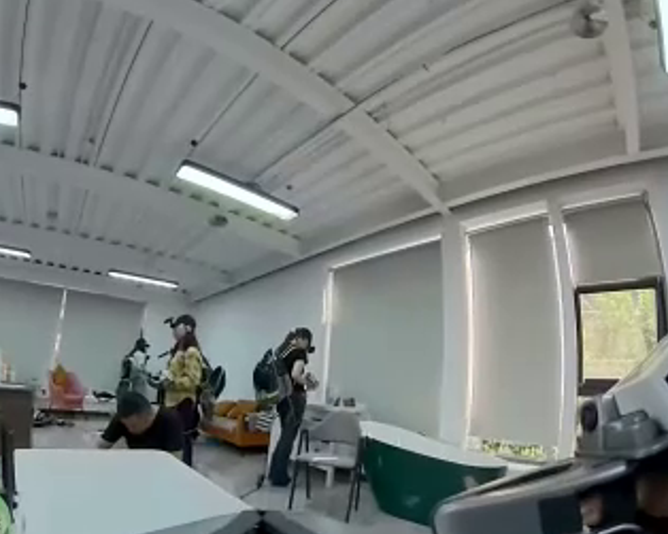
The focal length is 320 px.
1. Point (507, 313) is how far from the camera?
290.1 cm
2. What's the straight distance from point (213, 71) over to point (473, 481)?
325.1 cm
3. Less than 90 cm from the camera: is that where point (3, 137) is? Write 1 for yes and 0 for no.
0
